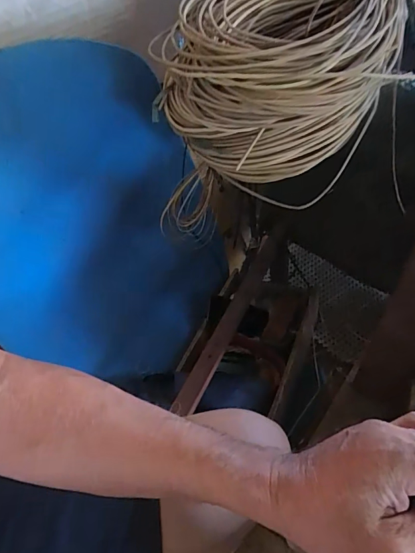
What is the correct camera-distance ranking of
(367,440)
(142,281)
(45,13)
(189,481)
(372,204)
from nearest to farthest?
(367,440) < (189,481) < (45,13) < (372,204) < (142,281)

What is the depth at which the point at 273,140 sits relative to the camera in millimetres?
529

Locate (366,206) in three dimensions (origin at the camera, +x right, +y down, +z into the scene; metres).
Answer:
(0.329, -0.145, 0.845)

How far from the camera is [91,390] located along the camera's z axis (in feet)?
1.016

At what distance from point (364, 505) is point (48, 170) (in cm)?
72.2

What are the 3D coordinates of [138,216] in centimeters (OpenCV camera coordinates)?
(-14.5, -12.7, 86.8)

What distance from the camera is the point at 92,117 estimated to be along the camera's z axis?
0.755m

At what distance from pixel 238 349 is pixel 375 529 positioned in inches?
27.80

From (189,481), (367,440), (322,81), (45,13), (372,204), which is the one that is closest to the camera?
(367,440)

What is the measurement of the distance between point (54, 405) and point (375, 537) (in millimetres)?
222

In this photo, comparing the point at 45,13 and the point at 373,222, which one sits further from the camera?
the point at 373,222

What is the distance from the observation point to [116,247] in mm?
886

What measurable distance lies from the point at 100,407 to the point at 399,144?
60.6 centimetres

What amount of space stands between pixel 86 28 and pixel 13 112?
21.0cm

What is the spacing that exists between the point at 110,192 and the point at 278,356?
512 mm

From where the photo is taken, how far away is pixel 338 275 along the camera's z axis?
0.979 m

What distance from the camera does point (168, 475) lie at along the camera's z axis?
0.917 feet

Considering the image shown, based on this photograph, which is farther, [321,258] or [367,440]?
[321,258]

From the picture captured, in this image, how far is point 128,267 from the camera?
91.4cm

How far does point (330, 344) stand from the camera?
102.4 cm

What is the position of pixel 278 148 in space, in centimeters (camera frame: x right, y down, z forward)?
(9.3, -16.9, 53.8)

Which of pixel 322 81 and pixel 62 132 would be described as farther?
pixel 62 132

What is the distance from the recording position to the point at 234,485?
0.264 metres
